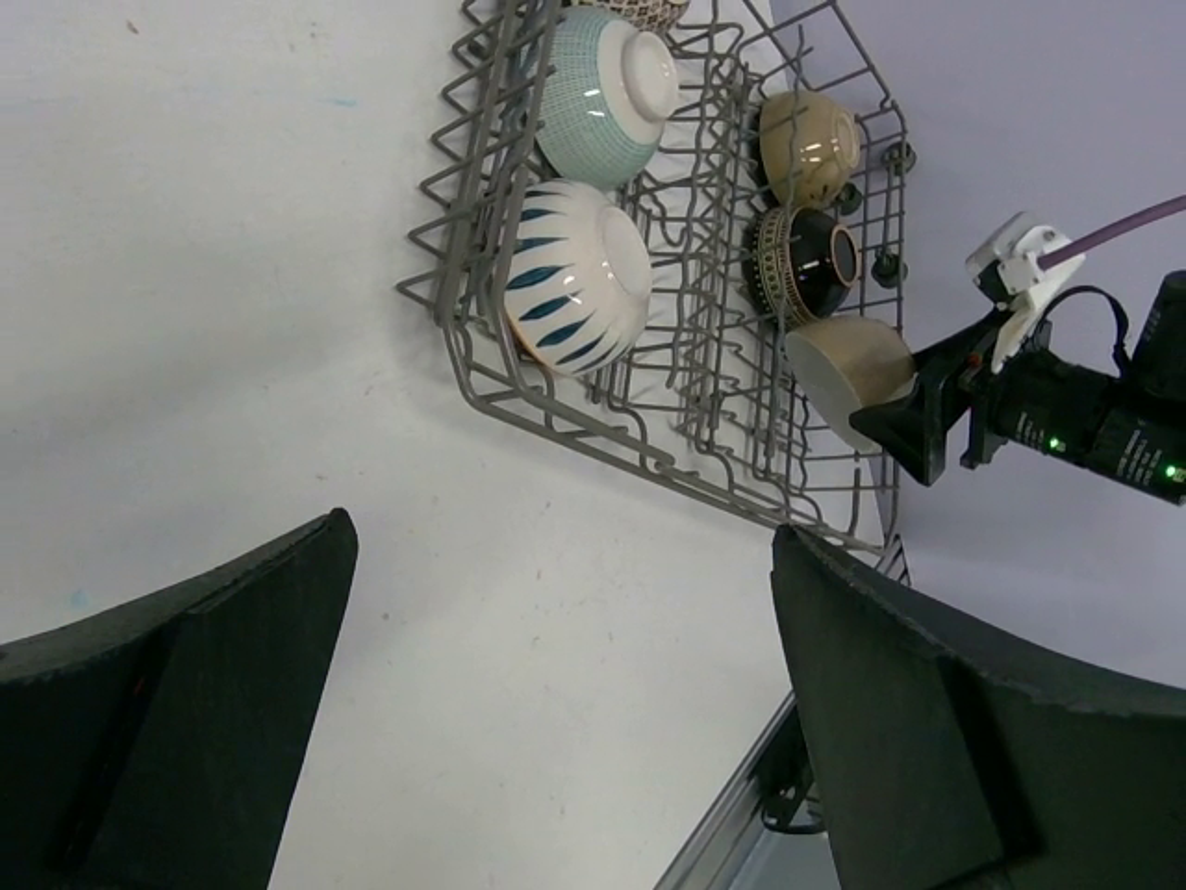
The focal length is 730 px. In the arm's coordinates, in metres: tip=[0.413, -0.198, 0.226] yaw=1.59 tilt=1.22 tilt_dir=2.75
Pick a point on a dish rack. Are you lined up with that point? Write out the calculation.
Dish rack: pixel (701, 416)
Spot straight below the gripper: (192, 546)
Gap right in the image ~ 0.353 m
Gap up in the image ~ 0.108 m
Image right, in the arm's axes = (cos(yaw), sin(yaw)) = (cos(1.59), sin(1.59)) = (-0.019, 1.000)
Image up, in the arm's axes = (-sin(yaw), cos(yaw)) = (-1.000, -0.019)
Move = gap right * image right + gap up * image up = 0.353 * (-0.019, 1.000) + 0.108 * (-1.000, -0.019) = (-0.115, 0.351) m
Target = tip + move = (0.413, -0.198) + (-0.115, 0.351) = (0.298, 0.153) m
Distance to move = sqrt((-0.115)**2 + 0.351**2) = 0.369 m
Lined up (within 0.02 m)? 0.369 >= 0.02, so no
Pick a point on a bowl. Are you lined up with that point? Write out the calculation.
Bowl: pixel (579, 286)
Spot straight below the gripper: (192, 546)
Gap right in the image ~ 0.149 m
Gap up in the image ~ 0.135 m
Image right, in the arm's axes = (cos(yaw), sin(yaw)) = (cos(1.59), sin(1.59)) = (-0.019, 1.000)
Image up, in the arm's axes = (-sin(yaw), cos(yaw)) = (-1.000, -0.019)
Move = gap right * image right + gap up * image up = 0.149 * (-0.019, 1.000) + 0.135 * (-1.000, -0.019) = (-0.138, 0.146) m
Target = tip + move = (0.413, -0.198) + (-0.138, 0.146) = (0.275, -0.052) m
Distance to move = sqrt((-0.138)**2 + 0.146**2) = 0.201 m
Lined up (within 0.02 m)? 0.201 >= 0.02, so no
